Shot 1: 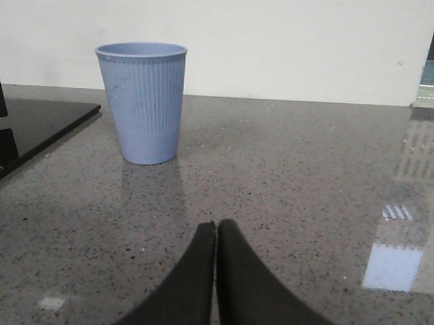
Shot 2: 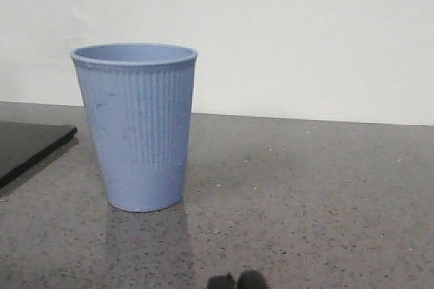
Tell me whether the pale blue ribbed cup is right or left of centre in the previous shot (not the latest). left
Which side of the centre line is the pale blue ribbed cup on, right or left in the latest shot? left
